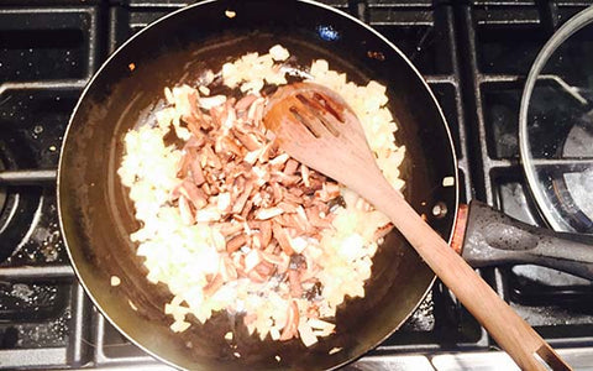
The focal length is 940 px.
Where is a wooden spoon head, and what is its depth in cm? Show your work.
Pixel: (318, 130)
Edge pixels: (274, 94), (376, 167)
Apparent span = sqrt((376 - 274)^2 + (167 - 94)^2) = 125 px
Actual span: about 8.0 cm
Distance = focal length * actual span / apparent span = 940 * 8.0 / 125 = 60.2 cm
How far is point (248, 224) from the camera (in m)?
0.617
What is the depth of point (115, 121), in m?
0.626
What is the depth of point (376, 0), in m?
0.635
